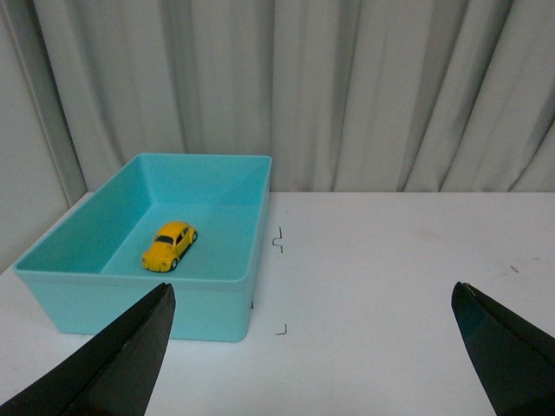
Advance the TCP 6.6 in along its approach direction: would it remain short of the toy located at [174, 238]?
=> yes
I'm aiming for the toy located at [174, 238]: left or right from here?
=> left
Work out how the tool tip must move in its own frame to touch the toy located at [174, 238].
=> 5.9 in left, 7.9 in down, 12.6 in forward
